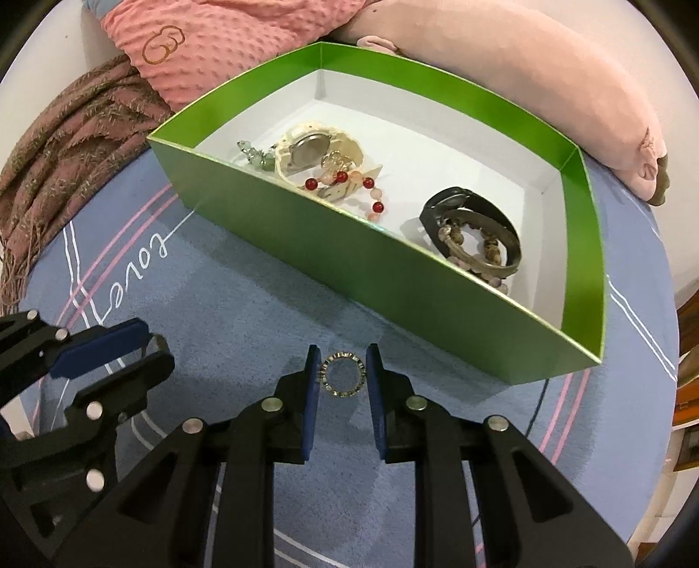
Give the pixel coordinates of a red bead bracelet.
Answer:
[350,184]

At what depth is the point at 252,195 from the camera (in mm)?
116

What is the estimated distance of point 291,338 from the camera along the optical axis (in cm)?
14.7

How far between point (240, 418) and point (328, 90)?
1.020ft

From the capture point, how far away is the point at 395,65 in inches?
7.38

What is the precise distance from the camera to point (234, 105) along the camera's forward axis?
0.547 ft

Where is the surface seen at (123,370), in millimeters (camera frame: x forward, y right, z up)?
(78, -91, -35)

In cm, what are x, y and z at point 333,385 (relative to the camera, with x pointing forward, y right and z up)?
(13.8, -0.6, -5.3)

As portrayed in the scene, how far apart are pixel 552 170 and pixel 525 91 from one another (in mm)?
210

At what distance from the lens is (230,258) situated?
16.7 cm

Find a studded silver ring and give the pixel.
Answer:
(343, 355)

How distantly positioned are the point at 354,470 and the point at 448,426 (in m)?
0.082

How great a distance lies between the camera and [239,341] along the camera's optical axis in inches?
5.70

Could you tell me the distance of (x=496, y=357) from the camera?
0.120 m

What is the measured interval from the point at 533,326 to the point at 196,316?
177 mm

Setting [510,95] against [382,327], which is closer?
[382,327]

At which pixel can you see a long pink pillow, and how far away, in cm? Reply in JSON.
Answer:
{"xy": [503, 79], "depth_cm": 26.3}

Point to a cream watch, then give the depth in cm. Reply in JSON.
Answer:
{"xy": [310, 151], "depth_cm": 18.2}

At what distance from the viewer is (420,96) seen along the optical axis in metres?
0.204

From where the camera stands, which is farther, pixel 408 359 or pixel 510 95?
pixel 510 95

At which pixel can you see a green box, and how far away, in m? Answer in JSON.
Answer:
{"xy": [350, 254], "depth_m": 0.115}

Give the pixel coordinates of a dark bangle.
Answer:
(476, 223)
